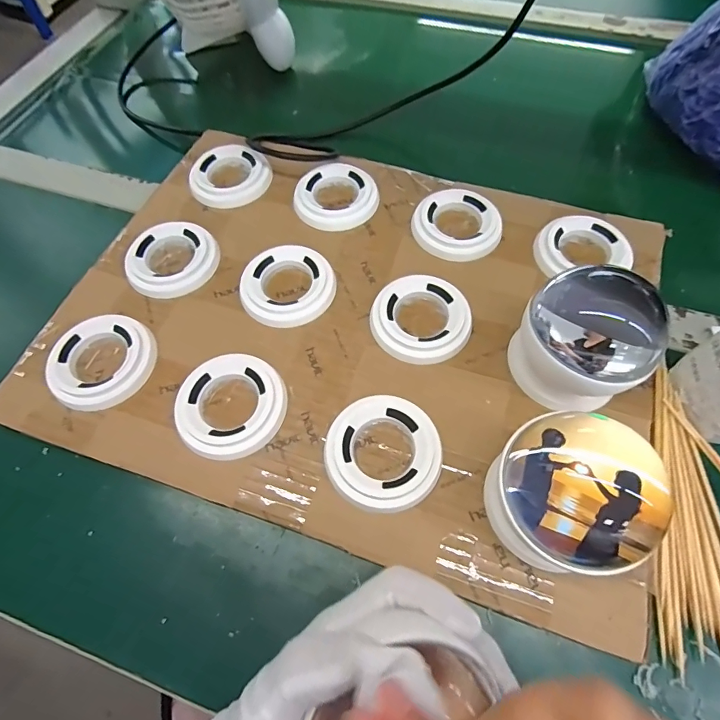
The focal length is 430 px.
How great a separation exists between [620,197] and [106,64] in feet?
2.583

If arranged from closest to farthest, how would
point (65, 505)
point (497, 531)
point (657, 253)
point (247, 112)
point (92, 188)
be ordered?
point (497, 531) → point (65, 505) → point (657, 253) → point (92, 188) → point (247, 112)

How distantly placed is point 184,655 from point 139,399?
6.21 inches

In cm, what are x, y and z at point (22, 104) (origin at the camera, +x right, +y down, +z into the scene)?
(-46.1, -34.9, 58.3)

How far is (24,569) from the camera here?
0.258 meters

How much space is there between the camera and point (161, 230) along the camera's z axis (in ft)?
1.142

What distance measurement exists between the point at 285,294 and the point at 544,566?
24.9 centimetres

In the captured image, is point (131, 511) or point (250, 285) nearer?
point (131, 511)

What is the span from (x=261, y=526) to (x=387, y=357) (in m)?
0.137

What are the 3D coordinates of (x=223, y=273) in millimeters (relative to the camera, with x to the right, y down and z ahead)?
(-109, -69, 342)

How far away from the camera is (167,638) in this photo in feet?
0.774

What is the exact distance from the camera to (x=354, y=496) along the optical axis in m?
0.251

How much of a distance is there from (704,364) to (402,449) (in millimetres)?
194

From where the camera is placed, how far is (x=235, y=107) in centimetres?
57.2

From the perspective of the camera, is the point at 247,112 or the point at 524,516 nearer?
the point at 524,516

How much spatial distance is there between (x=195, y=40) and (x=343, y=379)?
0.481 m

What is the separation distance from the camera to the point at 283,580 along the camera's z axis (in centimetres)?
25.0

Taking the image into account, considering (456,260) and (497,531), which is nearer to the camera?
(497,531)

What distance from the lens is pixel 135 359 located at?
29.5 cm

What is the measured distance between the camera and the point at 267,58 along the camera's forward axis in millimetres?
493

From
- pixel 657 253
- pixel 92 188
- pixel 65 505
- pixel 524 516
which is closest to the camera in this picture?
pixel 524 516

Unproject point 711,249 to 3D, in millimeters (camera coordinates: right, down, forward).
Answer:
(365, -115, 443)

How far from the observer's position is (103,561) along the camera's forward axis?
10.11 inches
